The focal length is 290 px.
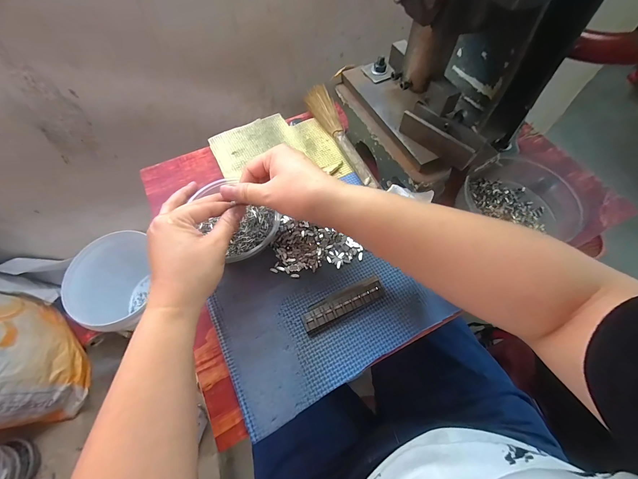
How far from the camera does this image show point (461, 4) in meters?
0.246

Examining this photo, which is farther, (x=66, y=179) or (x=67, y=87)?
(x=66, y=179)

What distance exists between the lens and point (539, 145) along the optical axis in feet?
1.500

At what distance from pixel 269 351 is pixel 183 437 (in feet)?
0.356

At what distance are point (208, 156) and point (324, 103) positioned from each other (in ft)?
0.678

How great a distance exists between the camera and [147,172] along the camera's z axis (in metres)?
0.442

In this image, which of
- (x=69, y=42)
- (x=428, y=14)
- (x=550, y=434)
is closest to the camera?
(x=428, y=14)

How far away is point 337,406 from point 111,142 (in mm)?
670

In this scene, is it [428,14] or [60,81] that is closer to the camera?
[428,14]

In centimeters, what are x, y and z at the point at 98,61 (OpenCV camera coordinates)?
(-37.3, -30.0, 48.2)

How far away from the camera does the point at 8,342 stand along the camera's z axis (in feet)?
1.924

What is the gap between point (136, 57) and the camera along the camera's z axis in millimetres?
491

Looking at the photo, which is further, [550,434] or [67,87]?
[67,87]

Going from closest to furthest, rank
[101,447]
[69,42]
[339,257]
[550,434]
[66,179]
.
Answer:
1. [101,447]
2. [339,257]
3. [550,434]
4. [69,42]
5. [66,179]

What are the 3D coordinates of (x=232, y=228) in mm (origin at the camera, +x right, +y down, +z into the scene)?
(-87, -11, 285)

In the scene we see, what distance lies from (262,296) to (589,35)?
1.714 feet

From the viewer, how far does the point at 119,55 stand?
0.483 m

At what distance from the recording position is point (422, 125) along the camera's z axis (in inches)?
12.65

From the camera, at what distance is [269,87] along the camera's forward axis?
60.5 cm

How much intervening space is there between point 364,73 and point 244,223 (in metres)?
0.275

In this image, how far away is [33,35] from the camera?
42.3cm

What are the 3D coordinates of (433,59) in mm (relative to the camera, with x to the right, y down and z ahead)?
(120, -188, 299)

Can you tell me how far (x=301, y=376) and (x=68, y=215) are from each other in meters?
0.782
